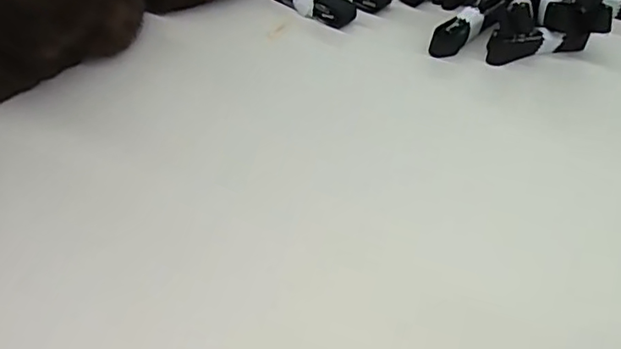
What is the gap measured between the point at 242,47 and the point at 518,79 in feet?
1.460

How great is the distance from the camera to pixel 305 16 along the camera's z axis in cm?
100.4

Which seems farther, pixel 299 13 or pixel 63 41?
pixel 299 13

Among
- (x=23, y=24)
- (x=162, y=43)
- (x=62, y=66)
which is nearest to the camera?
(x=23, y=24)

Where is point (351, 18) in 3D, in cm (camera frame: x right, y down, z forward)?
(6.9, -26.3, 99.1)

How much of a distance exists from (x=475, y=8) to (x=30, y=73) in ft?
2.214

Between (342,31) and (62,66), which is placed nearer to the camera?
(62,66)

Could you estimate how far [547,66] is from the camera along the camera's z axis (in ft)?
3.065

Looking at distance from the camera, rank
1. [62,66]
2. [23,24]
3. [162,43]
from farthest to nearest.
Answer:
[162,43] > [62,66] > [23,24]

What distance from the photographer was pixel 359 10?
100.9 centimetres

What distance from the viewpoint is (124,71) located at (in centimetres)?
92.4

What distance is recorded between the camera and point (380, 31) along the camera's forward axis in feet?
3.208

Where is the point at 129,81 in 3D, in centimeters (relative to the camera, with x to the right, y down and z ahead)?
(-27.6, -14.2, 91.2)

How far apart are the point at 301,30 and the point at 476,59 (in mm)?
291

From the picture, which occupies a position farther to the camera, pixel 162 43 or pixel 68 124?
pixel 162 43

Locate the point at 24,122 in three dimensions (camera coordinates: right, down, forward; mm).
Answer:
(-389, -71, 820)

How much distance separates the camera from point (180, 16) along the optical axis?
100.2 centimetres

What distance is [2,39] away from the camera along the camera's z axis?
2.555 feet

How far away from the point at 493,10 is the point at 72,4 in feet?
2.073

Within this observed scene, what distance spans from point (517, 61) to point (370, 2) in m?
0.270

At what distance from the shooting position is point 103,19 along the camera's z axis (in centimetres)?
85.3

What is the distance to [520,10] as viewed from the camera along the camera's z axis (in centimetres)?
90.2

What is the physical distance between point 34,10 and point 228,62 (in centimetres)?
29.3
